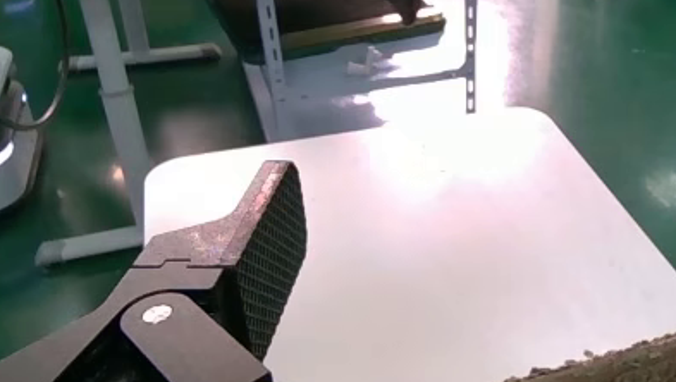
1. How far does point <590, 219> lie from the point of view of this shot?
roughly 92.2 cm
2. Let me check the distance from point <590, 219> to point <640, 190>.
roughly 134.6 cm
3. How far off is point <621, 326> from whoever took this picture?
roughly 77.1 cm
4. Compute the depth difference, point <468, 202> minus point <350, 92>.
roughly -81.8 cm
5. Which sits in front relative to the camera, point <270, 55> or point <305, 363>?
point <305, 363>
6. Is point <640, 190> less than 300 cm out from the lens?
yes
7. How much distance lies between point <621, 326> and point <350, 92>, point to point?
roughly 112.2 cm
